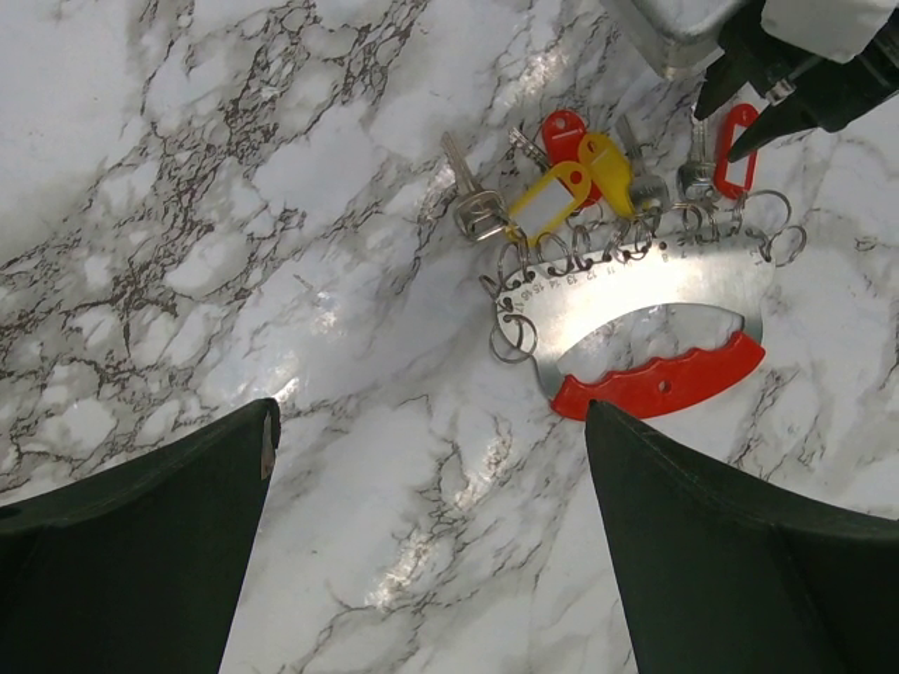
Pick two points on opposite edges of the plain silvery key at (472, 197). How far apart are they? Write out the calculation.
Physical size ≈ 5.3 cm
Opposite edges: (442, 136), (492, 235)
Size in the image = √((492 − 442)² + (235 − 136)²) = 111 px
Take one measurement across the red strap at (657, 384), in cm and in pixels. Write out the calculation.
Physical size ≈ 11.6 cm
Opposite edges: (553, 411), (763, 357)
Size in the image = √((763 − 553)² + (411 − 357)²) = 217 px
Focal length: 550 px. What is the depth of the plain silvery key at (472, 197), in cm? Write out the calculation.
Depth = focal length × physical size ÷ size in the image = 550 × 5.3 ÷ 111 = 26.3 cm
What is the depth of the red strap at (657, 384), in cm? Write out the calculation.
Depth = focal length × physical size ÷ size in the image = 550 × 11.6 ÷ 217 = 29.4 cm
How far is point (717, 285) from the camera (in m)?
0.285
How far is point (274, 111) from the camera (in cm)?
25.2
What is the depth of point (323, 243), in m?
0.258
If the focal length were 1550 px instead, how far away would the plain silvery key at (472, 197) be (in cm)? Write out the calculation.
Depth = focal length × physical size ÷ size in the image = 1550 × 5.3 ÷ 111 = 74.0 cm
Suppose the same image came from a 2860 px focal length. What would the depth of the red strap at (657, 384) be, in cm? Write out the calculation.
Depth = focal length × physical size ÷ size in the image = 2860 × 11.6 ÷ 217 = 152.9 cm
